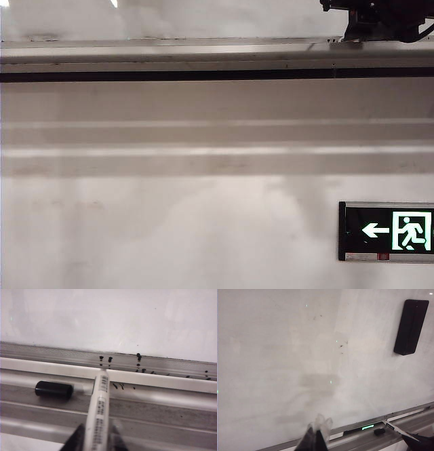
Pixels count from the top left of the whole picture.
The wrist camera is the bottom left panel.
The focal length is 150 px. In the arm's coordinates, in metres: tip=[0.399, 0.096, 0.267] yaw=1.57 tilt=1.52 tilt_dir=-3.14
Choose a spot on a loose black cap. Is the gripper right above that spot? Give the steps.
Loose black cap: at (54, 389)
Going straight down, the gripper lands at: (97, 431)
Gap right in the picture: about -0.042 m
Gap up in the picture: about 0.042 m
Picture right, in the arm's axes = (cos(yaw), sin(yaw)) = (cos(1.57), sin(1.57)) = (0.001, 1.000)
Picture up, in the arm's axes = (-sin(yaw), cos(yaw)) = (-1.000, 0.001)
Move = gap right * picture right + gap up * picture up = -0.042 * (0.001, 1.000) + 0.042 * (-1.000, 0.001) = (-0.042, -0.042) m
Goal = tip + move = (0.399, 0.096) + (-0.042, -0.042) = (0.357, 0.054) m
Distance to move = sqrt((-0.042)^2 + (-0.042)^2) = 0.059 m
Lined up (within 0.02 m)? 0.059 >= 0.02, so no
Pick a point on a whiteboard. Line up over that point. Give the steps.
Whiteboard: at (108, 319)
Going straight down, the gripper lands at: (97, 431)
Gap right in the picture: about 0.014 m
Gap up in the picture: about 0.058 m
Picture right, in the arm's axes = (cos(yaw), sin(yaw)) = (cos(1.57), sin(1.57)) = (0.001, 1.000)
Picture up, in the arm's axes = (-sin(yaw), cos(yaw)) = (-1.000, 0.001)
Move = gap right * picture right + gap up * picture up = 0.014 * (0.001, 1.000) + 0.058 * (-1.000, 0.001) = (-0.058, 0.014) m
Goal = tip + move = (0.399, 0.096) + (-0.058, 0.014) = (0.341, 0.110) m
Distance to move = sqrt((-0.058)^2 + 0.014^2) = 0.060 m
Lined up before the move (within 0.02 m)? 0.060 >= 0.02, so no
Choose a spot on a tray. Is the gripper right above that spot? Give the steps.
Tray: at (169, 400)
Going straight down, the gripper lands at: (97, 431)
Gap right in the picture: about 0.065 m
Gap up in the picture: about 0.036 m
Picture right, in the arm's axes = (cos(yaw), sin(yaw)) = (cos(1.57), sin(1.57)) = (0.001, 1.000)
Picture up, in the arm's axes = (-sin(yaw), cos(yaw)) = (-1.000, 0.001)
Move = gap right * picture right + gap up * picture up = 0.065 * (0.001, 1.000) + 0.036 * (-1.000, 0.001) = (-0.036, 0.065) m
Goal = tip + move = (0.399, 0.096) + (-0.036, 0.065) = (0.363, 0.161) m
Distance to move = sqrt((-0.036)^2 + 0.065^2) = 0.074 m
Lined up (within 0.02 m)? 0.074 >= 0.02, so no
